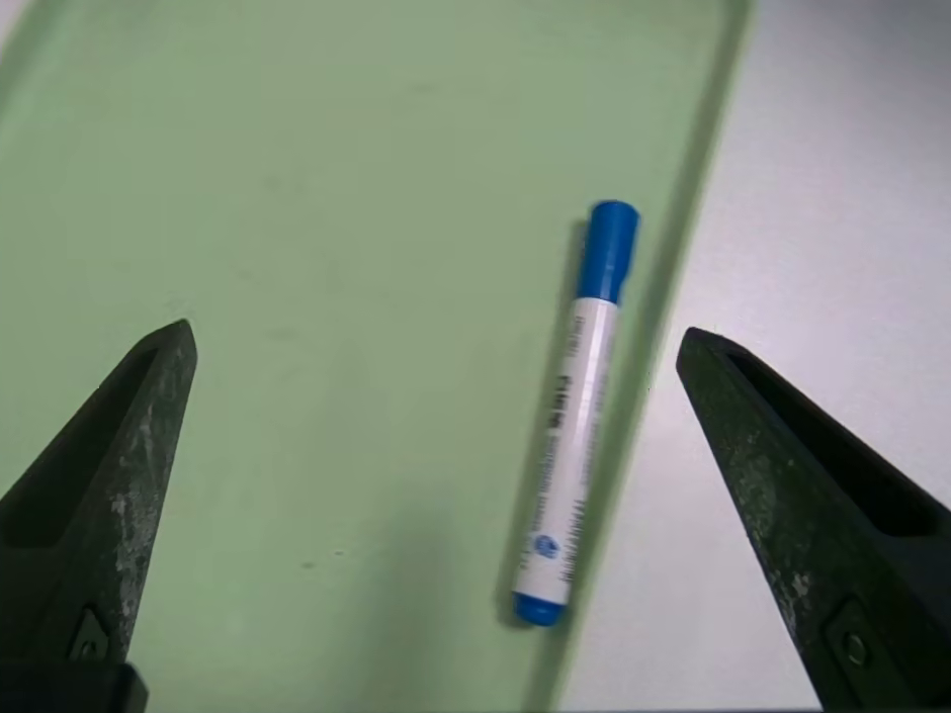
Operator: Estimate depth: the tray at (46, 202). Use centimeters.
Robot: I'd say 24.8 centimeters.
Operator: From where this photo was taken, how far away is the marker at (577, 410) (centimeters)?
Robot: Roughly 21.5 centimeters from the viewpoint.
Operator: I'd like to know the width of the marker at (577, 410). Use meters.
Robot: Approximately 0.016 meters.
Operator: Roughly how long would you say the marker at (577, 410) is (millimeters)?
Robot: It's 144 millimeters long.
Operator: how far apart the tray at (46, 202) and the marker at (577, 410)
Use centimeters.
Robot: It's about 21.1 centimeters.
